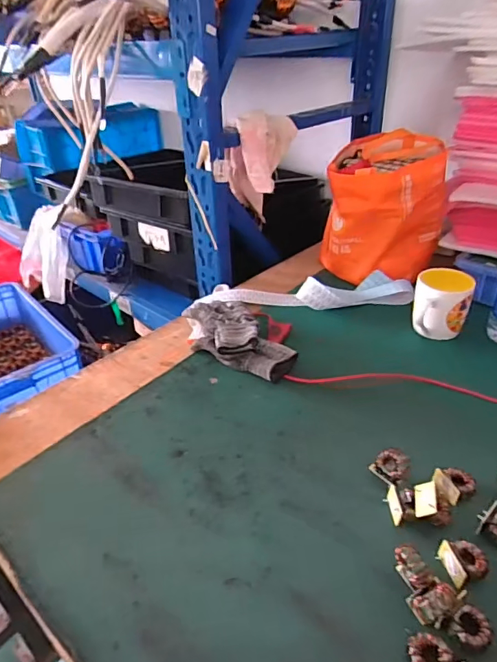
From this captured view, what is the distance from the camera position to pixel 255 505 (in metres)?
0.50

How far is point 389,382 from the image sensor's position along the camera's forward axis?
0.65m

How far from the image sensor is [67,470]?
0.55 meters

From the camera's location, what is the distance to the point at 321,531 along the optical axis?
472mm

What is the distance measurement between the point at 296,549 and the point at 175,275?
835mm

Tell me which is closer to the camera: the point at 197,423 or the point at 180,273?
the point at 197,423

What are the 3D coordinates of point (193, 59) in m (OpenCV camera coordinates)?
(-0.085, -0.424, 0.723)

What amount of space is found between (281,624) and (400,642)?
9.8 centimetres

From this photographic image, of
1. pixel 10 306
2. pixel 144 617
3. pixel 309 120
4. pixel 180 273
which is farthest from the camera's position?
pixel 10 306

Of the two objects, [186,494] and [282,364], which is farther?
[282,364]

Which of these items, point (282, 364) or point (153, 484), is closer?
point (153, 484)

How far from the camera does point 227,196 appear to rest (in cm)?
86.1

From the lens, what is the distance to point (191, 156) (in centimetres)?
82.9

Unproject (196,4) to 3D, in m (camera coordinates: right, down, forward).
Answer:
(-0.077, -0.483, 0.685)

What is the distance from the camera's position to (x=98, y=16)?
701mm

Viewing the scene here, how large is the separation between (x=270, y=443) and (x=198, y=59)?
1.932ft

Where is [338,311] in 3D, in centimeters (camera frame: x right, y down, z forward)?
(15.5, -3.4, 79.9)

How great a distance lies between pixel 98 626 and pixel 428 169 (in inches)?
31.16

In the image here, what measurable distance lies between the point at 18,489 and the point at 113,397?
16.8 centimetres

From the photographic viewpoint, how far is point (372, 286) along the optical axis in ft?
2.85

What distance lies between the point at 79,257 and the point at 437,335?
101.6cm

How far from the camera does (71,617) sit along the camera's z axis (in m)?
0.41

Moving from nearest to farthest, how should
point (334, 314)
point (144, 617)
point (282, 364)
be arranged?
point (144, 617), point (282, 364), point (334, 314)
